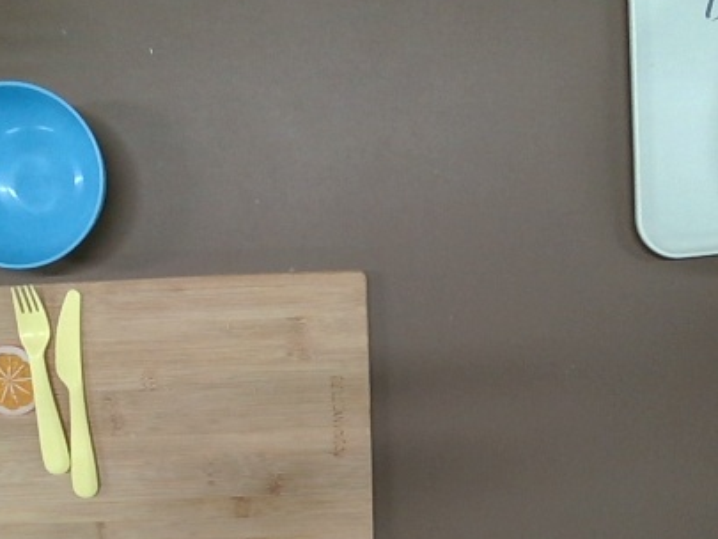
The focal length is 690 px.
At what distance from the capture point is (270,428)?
549mm

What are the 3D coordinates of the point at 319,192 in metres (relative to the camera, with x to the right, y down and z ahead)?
(-0.032, -0.061, 0.557)

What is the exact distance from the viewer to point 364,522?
1.829 feet

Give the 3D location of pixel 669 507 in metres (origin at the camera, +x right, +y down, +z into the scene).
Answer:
(0.263, 0.203, 0.586)

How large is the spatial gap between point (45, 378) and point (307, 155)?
27.8 centimetres

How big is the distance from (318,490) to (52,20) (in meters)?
0.430

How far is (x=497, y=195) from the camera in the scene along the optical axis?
0.566 meters

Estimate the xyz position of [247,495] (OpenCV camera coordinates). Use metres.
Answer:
(-0.093, 0.188, 0.551)

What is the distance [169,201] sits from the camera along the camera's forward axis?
1.801 ft

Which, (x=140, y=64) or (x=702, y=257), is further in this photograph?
(x=702, y=257)

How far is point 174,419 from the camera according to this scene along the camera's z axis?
0.545 meters

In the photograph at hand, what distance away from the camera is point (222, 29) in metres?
0.546

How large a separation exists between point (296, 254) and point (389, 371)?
0.401ft

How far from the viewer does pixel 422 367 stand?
568mm

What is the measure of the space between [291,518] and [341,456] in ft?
0.223

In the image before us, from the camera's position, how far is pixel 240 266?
0.555 meters

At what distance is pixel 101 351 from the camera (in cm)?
53.9

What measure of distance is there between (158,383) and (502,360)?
28.2cm

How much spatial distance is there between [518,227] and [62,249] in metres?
0.357

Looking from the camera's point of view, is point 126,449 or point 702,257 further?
point 702,257
